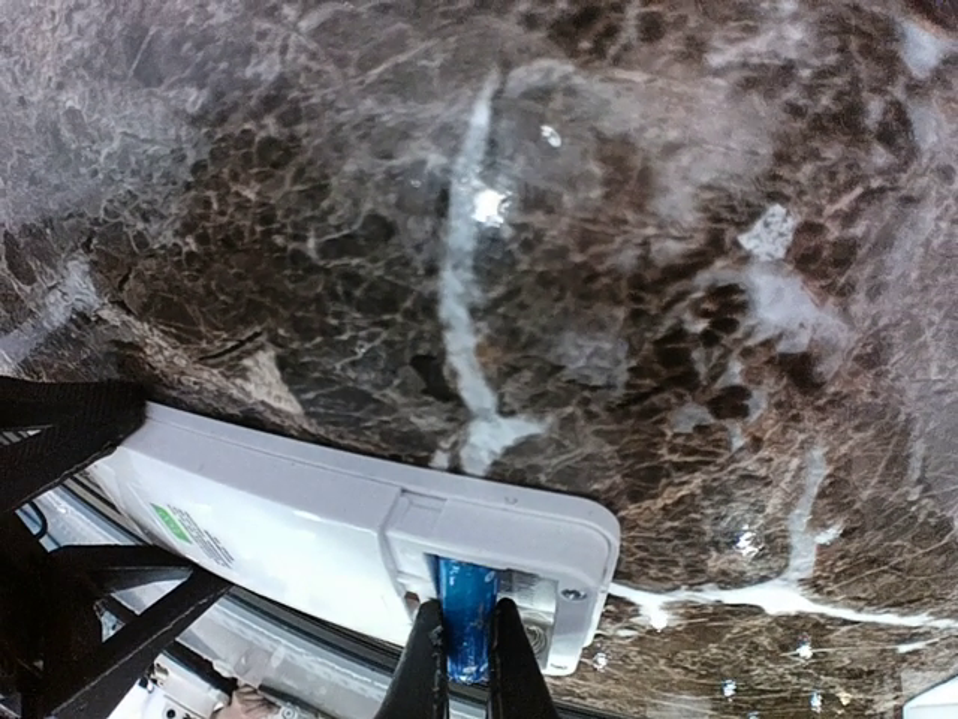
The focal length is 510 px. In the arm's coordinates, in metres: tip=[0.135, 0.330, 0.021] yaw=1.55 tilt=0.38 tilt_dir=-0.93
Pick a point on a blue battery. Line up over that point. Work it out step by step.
Blue battery: pixel (469, 605)
Spot straight below the gripper: (466, 621)
Gap right in the image ≈ 0.002 m
Gap up in the image ≈ 0.016 m
Image right, in the arm's axes = (cos(yaw), sin(yaw)) = (cos(1.55), sin(1.55)) = (0.021, 1.000)
Image up, in the arm's axes = (-sin(yaw), cos(yaw)) = (-1.000, 0.021)
Move = gap right × image right + gap up × image up = 0.002 × (0.021, 1.000) + 0.016 × (-1.000, 0.021) = (-0.016, 0.002) m
New position = tip + move = (0.135, 0.330) + (-0.016, 0.002) = (0.119, 0.332) m
Length of the move = √((-0.016)² + 0.002²) = 0.016 m
Lined up before the move (within 0.02 m)? 0.016 < 0.02, so yes
